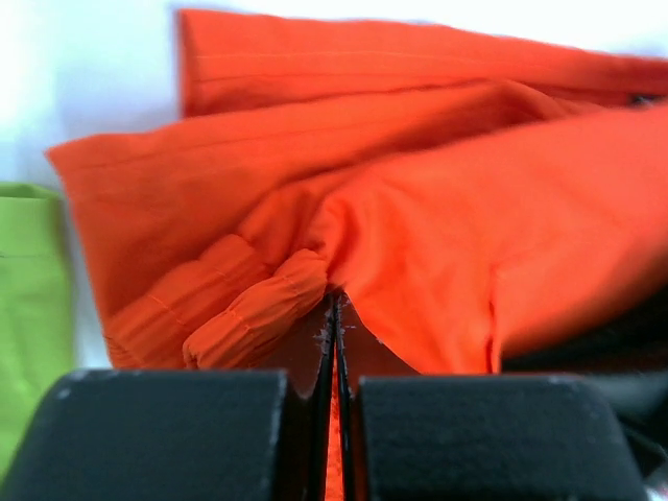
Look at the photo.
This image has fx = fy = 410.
Distance between the point at column 173, row 304 and the point at column 624, row 156 please
[centimeters]
~19.3 cm
Distance between the point at column 509, row 154 and the point at column 94, row 150 please
[centimeters]
~14.7 cm
Distance between the point at column 347, row 67 and the point at column 550, row 129 please
[centimeters]
~9.1 cm
Depth ordering question: the point at column 347, row 67 in front of the point at column 624, row 156 relative to the camera? Yes or no?
Yes
Is it the point at column 556, row 184 or the point at column 173, row 304 that's farther from the camera?
The point at column 556, row 184
Depth estimate for the point at column 509, row 154, please. [centimeters]
~16.5 cm
